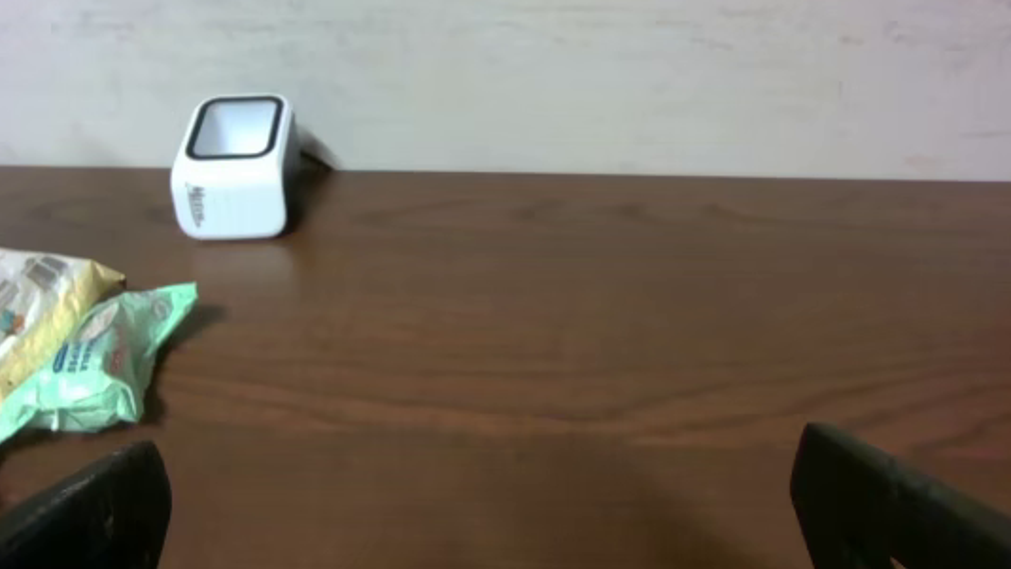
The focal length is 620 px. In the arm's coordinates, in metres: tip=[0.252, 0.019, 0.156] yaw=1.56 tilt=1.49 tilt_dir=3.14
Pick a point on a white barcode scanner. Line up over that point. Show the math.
White barcode scanner: pixel (237, 163)
Going straight down, the gripper lands: below the image
Error right in the image ≈ -0.185 m
Error up in the image ≈ 0.383 m
Image right, in the arm's axes = (cos(yaw), sin(yaw)) = (cos(1.56), sin(1.56)) = (0.011, 1.000)
Image up, in the arm's axes = (-sin(yaw), cos(yaw)) = (-1.000, 0.011)
Move = error right * image right + error up * image up = -0.185 * (0.011, 1.000) + 0.383 * (-1.000, 0.011) = (-0.385, -0.181) m
Target = tip + move = (0.252, 0.019) + (-0.385, -0.181) = (-0.133, -0.162) m
Distance to move = sqrt((-0.385)^2 + (-0.181)^2) = 0.425 m
Lined up already (within 0.02 m)? 0.425 >= 0.02, so no
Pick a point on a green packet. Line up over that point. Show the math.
Green packet: pixel (82, 394)
Going straight down, the gripper lands: below the image
Error right in the image ≈ -0.198 m
Error up in the image ≈ 0.166 m
Image right, in the arm's axes = (cos(yaw), sin(yaw)) = (cos(1.56), sin(1.56)) = (0.011, 1.000)
Image up, in the arm's axes = (-sin(yaw), cos(yaw)) = (-1.000, 0.011)
Move = error right * image right + error up * image up = -0.198 * (0.011, 1.000) + 0.166 * (-1.000, 0.011) = (-0.168, -0.196) m
Target = tip + move = (0.252, 0.019) + (-0.168, -0.196) = (0.084, -0.177) m
Distance to move = sqrt((-0.168)^2 + (-0.196)^2) = 0.258 m
Lined up already (within 0.02 m)? 0.258 >= 0.02, so no
